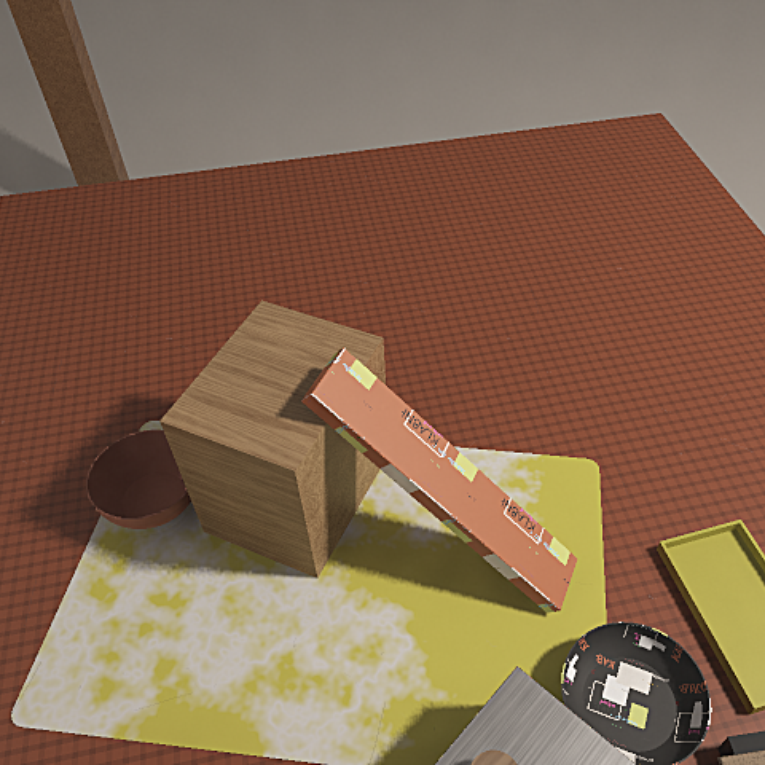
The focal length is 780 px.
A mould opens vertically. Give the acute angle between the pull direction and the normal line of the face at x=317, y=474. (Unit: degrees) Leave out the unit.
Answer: 90
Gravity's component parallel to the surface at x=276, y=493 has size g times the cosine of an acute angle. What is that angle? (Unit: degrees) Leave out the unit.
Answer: 0
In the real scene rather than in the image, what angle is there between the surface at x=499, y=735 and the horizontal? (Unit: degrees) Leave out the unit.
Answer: 0
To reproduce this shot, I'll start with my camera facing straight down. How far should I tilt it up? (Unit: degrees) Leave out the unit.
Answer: 42
